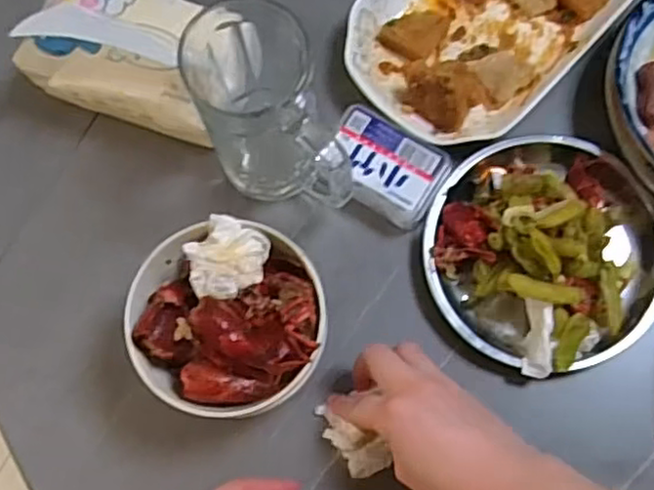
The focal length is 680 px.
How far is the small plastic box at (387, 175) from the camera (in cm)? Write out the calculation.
Edge pixels: (336, 134), (435, 194)
Physical size ≈ 8.3 cm
Apparent size = sqrt((435 - 336)^2 + (194 - 134)^2) = 116 px
Depth = focal length * physical size / apparent size = 680 * 8.3 / 116 = 48.7 cm
